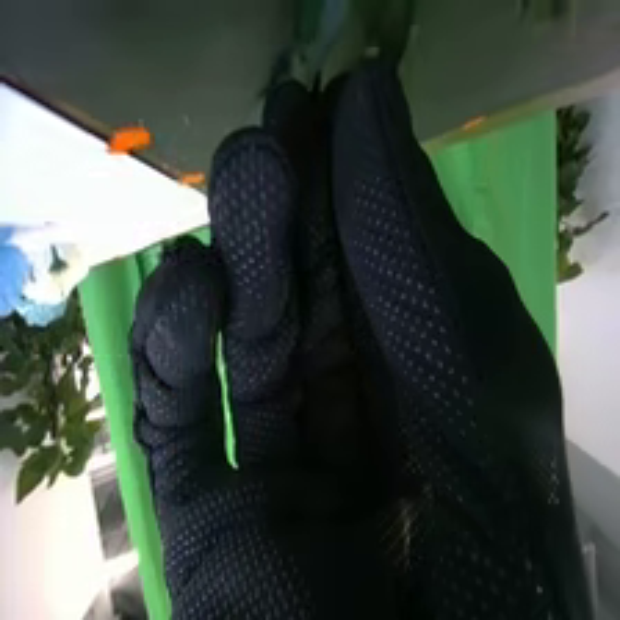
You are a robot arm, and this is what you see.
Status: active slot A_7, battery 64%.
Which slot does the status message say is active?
The active slot is A_7.

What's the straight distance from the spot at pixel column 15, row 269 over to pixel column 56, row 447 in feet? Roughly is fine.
Approx. 10 ft.

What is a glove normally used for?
A glove is normally used to cover and protect a hand.

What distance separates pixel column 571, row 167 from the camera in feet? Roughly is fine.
Approx. 8 ft.

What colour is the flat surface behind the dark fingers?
The surface behind the fingers is bright green.

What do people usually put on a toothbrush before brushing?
Toothpaste

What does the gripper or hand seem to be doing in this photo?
The black-gloved fingers seem to be reaching for or gripping something at the top of the view.

